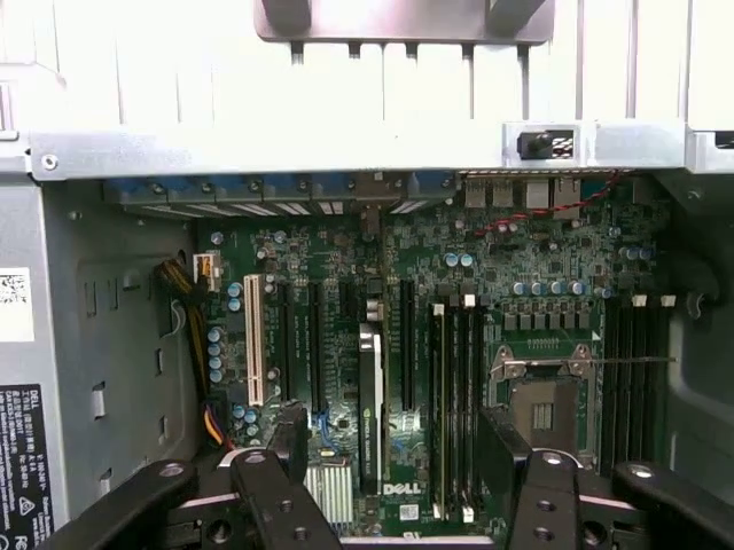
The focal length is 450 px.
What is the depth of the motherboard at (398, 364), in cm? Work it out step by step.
Physical size ≈ 31.4 cm
Opposite edges: (209, 377), (663, 346)
Size in the image = √((663 - 209)² + (377 - 346)²) = 455 px
Distance = focal length × physical size / size in the image = 450 × 31.4 / 455 = 31.1 cm
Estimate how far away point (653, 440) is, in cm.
32.0
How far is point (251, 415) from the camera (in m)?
0.301
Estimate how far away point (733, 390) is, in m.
0.270
